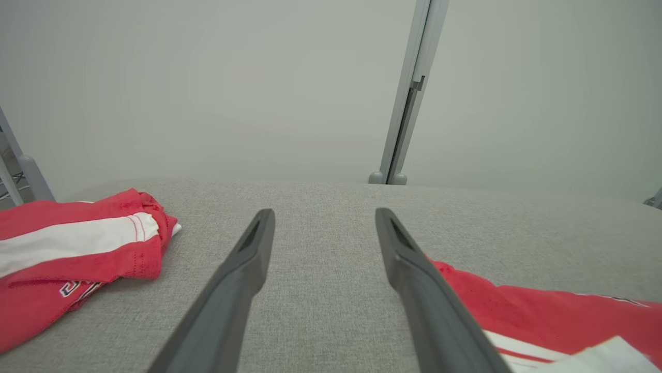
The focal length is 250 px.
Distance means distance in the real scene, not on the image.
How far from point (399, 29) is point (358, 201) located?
454mm

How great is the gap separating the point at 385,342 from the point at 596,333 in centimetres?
17.2

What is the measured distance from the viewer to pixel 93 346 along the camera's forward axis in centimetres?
16.0

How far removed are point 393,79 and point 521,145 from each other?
44.8 centimetres

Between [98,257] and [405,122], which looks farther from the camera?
[405,122]

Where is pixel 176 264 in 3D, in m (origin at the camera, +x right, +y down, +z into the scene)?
(-0.140, 0.059, 0.225)

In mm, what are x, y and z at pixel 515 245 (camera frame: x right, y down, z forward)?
(214, 55, 290)

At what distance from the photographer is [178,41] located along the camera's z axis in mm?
537

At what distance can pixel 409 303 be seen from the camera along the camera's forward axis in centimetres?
7.3

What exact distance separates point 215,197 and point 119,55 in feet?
1.63

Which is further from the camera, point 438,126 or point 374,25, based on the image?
point 438,126

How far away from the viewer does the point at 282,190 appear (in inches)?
14.50

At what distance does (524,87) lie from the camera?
64.7 centimetres

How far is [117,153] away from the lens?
654 millimetres

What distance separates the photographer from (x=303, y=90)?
2.018 ft

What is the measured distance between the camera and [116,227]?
0.21 metres

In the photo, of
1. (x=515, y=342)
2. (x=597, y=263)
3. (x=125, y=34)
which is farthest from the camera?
(x=125, y=34)

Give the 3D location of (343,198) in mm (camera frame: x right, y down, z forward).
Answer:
(17, -1, 361)

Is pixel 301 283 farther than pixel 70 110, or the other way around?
pixel 70 110

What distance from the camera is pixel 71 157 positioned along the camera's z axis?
0.65 metres

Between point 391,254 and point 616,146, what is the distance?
1.13 m

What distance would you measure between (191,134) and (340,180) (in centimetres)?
41.8

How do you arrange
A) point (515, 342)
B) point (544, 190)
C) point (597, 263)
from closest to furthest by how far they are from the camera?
point (515, 342), point (597, 263), point (544, 190)
